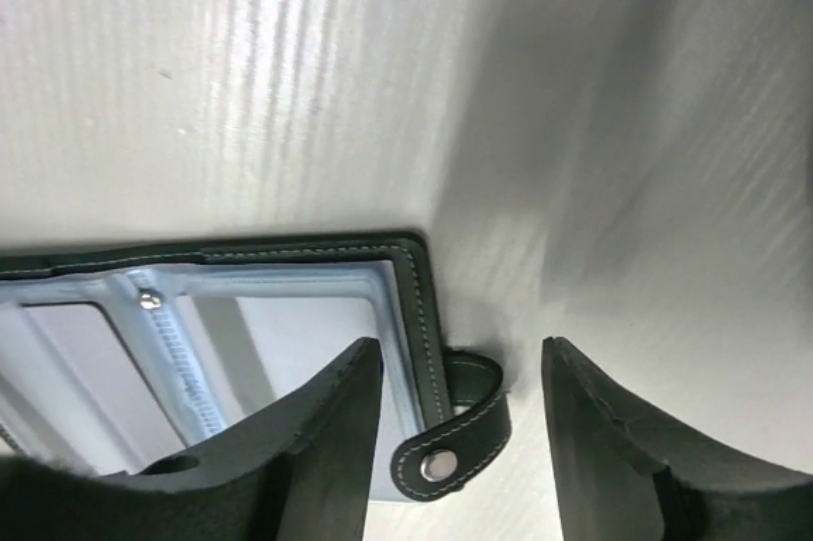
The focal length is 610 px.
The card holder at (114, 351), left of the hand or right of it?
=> Should be left.
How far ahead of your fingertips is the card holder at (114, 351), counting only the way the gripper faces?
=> Around 1.1 centimetres to go.
